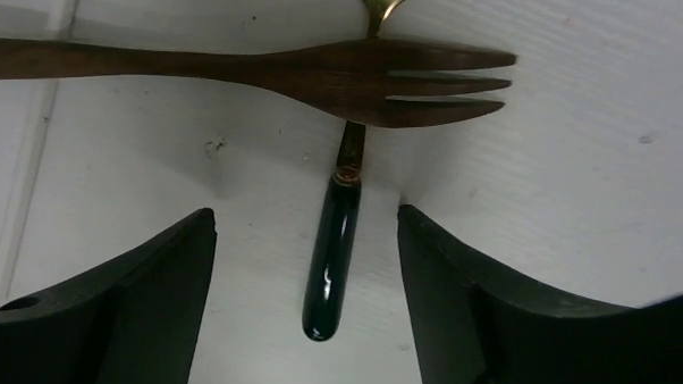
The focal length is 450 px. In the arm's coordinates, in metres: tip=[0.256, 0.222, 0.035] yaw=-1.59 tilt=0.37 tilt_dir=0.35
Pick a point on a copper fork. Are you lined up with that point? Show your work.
Copper fork: at (297, 69)
Going straight down, the gripper lands at: (311, 198)
Error right in the picture ≈ -0.001 m
Error up in the picture ≈ 0.049 m
Picture right, in the arm's axes = (cos(yaw), sin(yaw)) = (cos(-1.59), sin(-1.59)) = (-0.019, -1.000)
Picture up, in the arm's axes = (-sin(yaw), cos(yaw)) = (1.000, -0.019)
Move = error right * picture right + error up * picture up = -0.001 * (-0.019, -1.000) + 0.049 * (1.000, -0.019) = (0.049, 0.000) m
Target = tip + move = (0.256, 0.222) + (0.049, 0.000) = (0.305, 0.222) m
Distance to move = sqrt(0.049^2 + 0.000^2) = 0.049 m
Lined up (within 0.02 m)? 0.049 >= 0.02, so no
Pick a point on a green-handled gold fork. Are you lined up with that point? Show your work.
Green-handled gold fork: at (335, 257)
Going straight down, the gripper lands at: (311, 198)
Error right in the picture ≈ 0.009 m
Error up in the picture ≈ -0.020 m
Picture right, in the arm's axes = (cos(yaw), sin(yaw)) = (cos(-1.59), sin(-1.59)) = (-0.019, -1.000)
Picture up, in the arm's axes = (-sin(yaw), cos(yaw)) = (1.000, -0.019)
Move = error right * picture right + error up * picture up = 0.009 * (-0.019, -1.000) + (-0.020) * (1.000, -0.019) = (-0.020, -0.009) m
Target = tip + move = (0.256, 0.222) + (-0.020, -0.009) = (0.236, 0.213) m
Distance to move = sqrt((-0.020)^2 + (-0.009)^2) = 0.022 m
Lined up (within 0.02 m)? 0.022 >= 0.02, so no
